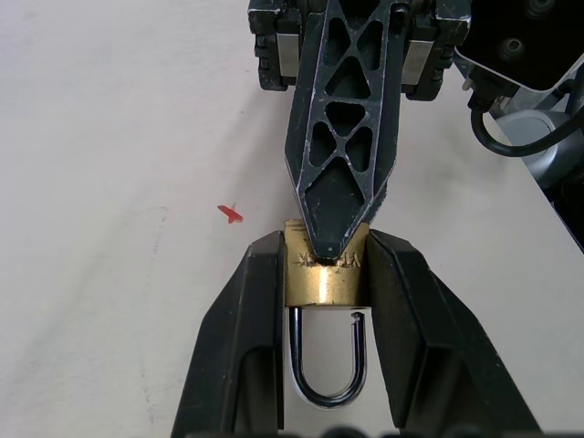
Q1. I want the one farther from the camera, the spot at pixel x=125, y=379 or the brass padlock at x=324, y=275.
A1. The spot at pixel x=125, y=379.

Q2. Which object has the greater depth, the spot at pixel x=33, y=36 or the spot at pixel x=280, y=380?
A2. The spot at pixel x=33, y=36.

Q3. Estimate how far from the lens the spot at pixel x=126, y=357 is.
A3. Roughly 15.8 cm.

